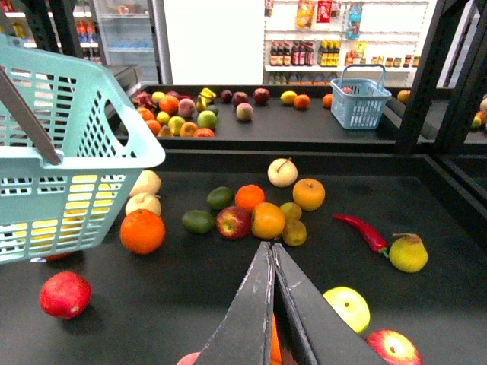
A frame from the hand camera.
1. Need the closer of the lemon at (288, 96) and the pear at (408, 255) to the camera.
The pear.
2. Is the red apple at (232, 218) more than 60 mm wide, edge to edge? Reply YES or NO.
YES.
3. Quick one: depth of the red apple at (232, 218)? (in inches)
Approx. 27.0 in.
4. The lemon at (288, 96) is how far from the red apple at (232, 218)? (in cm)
Approx. 101.3 cm.
